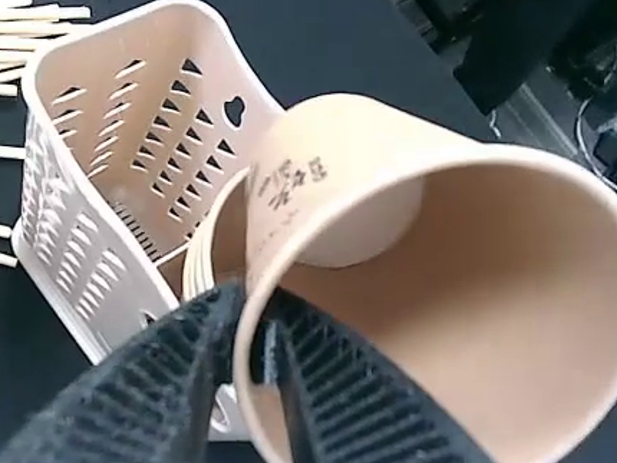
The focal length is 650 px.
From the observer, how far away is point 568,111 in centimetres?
178.0

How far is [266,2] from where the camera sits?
0.45 m

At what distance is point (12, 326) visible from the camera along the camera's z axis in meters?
0.32

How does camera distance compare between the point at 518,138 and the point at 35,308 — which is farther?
the point at 518,138

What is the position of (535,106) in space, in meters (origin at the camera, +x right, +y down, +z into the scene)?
(0.605, -0.333, 1.733)

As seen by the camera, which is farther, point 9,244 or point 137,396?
point 9,244

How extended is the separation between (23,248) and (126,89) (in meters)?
0.10

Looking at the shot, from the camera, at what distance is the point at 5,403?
30.6cm

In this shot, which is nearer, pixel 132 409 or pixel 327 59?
pixel 132 409

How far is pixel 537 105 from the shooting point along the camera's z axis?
5.693ft

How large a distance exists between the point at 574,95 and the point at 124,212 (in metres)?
1.73

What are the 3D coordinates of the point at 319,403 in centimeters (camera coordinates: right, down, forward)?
(0.2, 2.6, 10.2)

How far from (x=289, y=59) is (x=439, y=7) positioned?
3.476ft

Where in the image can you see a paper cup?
[464, 293]

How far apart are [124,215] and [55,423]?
0.27 meters

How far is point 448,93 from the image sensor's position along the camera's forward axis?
49.8 centimetres

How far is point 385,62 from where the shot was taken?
479 mm

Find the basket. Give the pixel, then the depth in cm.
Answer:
(121, 135), 30.9 cm

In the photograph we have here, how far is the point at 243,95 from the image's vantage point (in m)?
0.27
